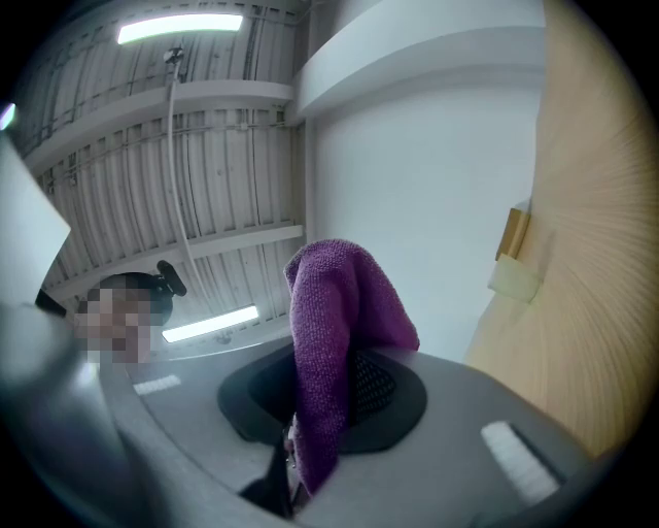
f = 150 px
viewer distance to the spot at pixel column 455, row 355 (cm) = 80.2
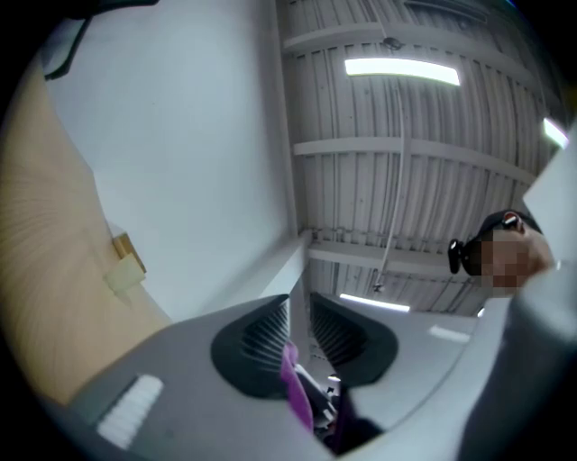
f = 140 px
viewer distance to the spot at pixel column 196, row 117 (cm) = 67.5
